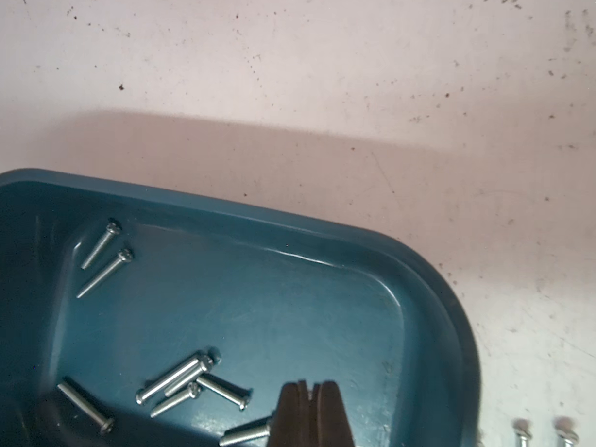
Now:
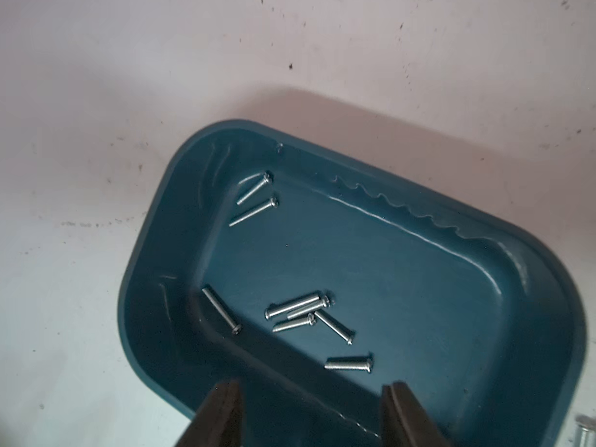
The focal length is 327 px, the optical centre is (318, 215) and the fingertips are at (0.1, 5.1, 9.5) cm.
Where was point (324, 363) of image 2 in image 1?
[219, 440]
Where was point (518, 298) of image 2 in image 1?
[417, 302]
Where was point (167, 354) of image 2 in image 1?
out of view
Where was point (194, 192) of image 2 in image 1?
[29, 265]
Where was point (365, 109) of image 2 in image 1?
[214, 120]
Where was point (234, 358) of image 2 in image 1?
out of view
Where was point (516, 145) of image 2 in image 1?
[385, 126]
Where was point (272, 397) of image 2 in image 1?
out of view
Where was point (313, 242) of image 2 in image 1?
[182, 292]
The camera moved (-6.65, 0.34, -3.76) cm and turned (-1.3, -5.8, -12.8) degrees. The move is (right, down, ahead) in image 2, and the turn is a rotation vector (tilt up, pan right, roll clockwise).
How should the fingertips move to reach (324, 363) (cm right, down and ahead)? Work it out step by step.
Match in image 1: (219, 440)
Lens distortion: small
With the camera's turn undone = (219, 440) rotated by (1.3, 5.8, 12.8) degrees = (211, 400)
Shift in x = 211 - 324 = -113 px
Pixels from centre = 211 - 318 = -107 px
Depth = (focal length · move right - pixels from centre · move ahead) / shift = (327 · (-6.65) - (-107) · (-3.76)) / (-113) = (-2174.55 - 402.32) / (-113) = -2576.87 / (-113) = 22.8 cm
Right of the camera ≈ 0.4 cm
Down from the camera ≈ 9.6 cm
Offset = (right, down, depth) - fingertips = (0.4, 9.6, 22.8) - (0.1, 5.1, 9.5) = (0.3, 4.5, 13.3) cm
Would the fingertips close on that exact spot? no
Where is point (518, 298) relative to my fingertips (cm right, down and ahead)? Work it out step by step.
Match in image 1: (417, 302)
Lens distortion: small
With the camera's turn undone = (417, 302) rotated by (1.3, 5.8, 12.8) degrees = (431, 321)
Shift in x = 431 - 518 = -87 px
Pixels from centre = 431 - 318 = 113 px
Depth = (focal length · move right - pixels from centre · move ahead) / shift = (327 · (-6.65) - 113 · (-3.76)) / (-87) = (-2174.55 - (-424.88)) / (-87) = -1749.67 / (-87) = 20.1 cm
Right of the camera ≈ 12.4 cm
Down from the camera ≈ 4.7 cm
Offset = (right, down, depth) - fingertips = (12.4, 4.7, 20.1) - (0.1, 5.1, 9.5) = (12.3, -0.4, 10.6) cm
Would the fingertips close on that exact spot? no
